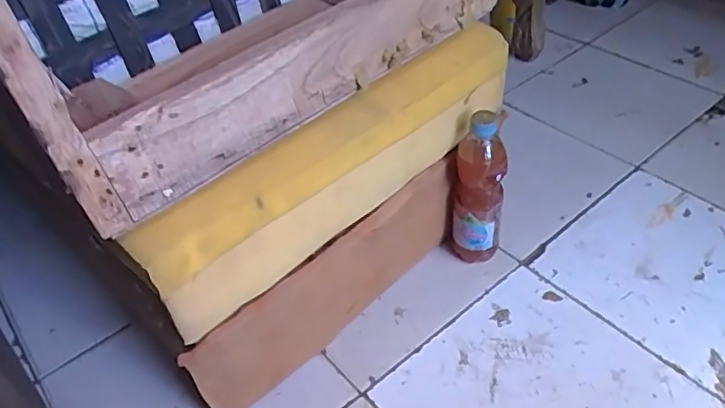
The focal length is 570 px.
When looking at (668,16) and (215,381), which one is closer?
(215,381)

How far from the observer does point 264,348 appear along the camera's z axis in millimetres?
621

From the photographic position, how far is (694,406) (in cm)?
64.9

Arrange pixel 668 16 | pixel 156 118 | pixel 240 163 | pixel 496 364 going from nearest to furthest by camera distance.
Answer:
1. pixel 156 118
2. pixel 240 163
3. pixel 496 364
4. pixel 668 16

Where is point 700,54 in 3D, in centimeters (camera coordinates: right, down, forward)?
(69.8, -30.8, 118.1)

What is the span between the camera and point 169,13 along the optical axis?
2.196 feet

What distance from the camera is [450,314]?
76.5 cm

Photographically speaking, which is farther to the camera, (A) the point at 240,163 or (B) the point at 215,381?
(B) the point at 215,381

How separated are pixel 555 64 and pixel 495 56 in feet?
1.766

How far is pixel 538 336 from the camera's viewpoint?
72.9cm

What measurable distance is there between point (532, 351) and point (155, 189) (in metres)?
0.496

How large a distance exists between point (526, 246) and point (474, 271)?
9.0 cm

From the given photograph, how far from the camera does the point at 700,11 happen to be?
1326 millimetres

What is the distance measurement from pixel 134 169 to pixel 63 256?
59.5cm

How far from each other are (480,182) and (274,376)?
1.110 feet

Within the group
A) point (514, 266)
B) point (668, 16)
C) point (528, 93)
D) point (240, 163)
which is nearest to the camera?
point (240, 163)

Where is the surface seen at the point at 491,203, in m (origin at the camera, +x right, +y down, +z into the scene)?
(0.170, 0.000, 0.751)

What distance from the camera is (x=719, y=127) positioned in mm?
1003

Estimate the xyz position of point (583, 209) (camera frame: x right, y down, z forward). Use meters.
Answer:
(0.340, 0.008, 0.880)

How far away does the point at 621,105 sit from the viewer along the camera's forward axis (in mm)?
1076

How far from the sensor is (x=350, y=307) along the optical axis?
2.331ft

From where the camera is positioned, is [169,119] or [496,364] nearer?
[169,119]

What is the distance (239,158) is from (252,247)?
9.3 cm
